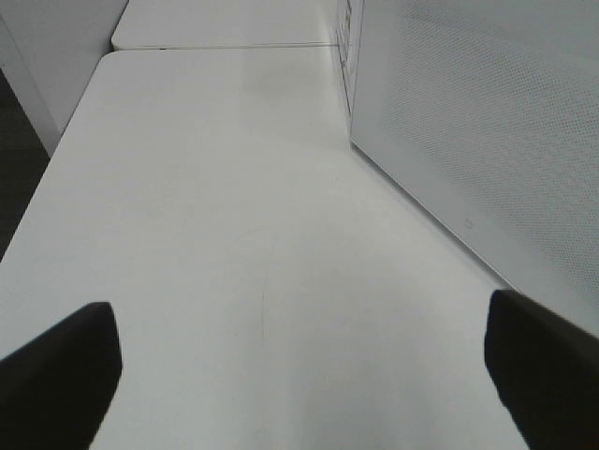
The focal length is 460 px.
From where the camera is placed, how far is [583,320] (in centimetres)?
34.1

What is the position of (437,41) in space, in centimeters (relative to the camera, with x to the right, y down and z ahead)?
(10.8, -12.6, 36.0)

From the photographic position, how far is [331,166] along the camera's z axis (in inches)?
20.49

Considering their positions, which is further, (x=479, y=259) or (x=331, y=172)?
(x=331, y=172)

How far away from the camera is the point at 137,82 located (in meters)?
0.639

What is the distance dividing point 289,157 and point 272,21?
33.1 centimetres

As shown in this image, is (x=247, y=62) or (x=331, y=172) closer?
(x=331, y=172)

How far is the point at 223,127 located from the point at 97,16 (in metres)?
0.278

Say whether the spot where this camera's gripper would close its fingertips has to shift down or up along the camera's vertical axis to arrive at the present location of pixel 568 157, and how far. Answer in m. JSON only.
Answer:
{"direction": "up", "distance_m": 0.062}

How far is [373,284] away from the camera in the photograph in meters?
0.413

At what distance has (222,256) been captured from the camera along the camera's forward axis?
0.436 m

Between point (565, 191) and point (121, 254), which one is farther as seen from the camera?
point (121, 254)

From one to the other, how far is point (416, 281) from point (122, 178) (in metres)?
0.329

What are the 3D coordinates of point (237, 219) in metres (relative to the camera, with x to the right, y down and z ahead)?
(-0.061, 0.015, 0.467)

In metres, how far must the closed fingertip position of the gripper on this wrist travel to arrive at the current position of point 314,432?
0.244

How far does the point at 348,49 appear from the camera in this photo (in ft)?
1.830

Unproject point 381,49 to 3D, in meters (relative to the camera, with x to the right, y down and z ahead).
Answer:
(0.076, -0.142, 0.424)

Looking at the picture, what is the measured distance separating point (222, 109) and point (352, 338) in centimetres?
34.8

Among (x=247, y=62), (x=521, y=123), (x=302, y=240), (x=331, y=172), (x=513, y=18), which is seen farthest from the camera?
(x=247, y=62)

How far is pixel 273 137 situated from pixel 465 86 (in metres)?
0.256

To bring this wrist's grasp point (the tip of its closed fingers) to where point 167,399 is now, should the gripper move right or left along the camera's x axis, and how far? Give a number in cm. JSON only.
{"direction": "left", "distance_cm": 9.7}

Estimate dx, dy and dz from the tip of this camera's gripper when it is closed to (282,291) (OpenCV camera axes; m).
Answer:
(-0.014, 0.045, 0.288)

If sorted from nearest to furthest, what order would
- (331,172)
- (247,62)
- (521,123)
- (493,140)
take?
(521,123)
(493,140)
(331,172)
(247,62)

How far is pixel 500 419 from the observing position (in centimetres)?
33.4

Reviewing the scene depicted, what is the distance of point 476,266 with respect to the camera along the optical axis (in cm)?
42.7

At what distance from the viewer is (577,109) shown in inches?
11.15

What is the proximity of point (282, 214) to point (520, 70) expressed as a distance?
25.2cm
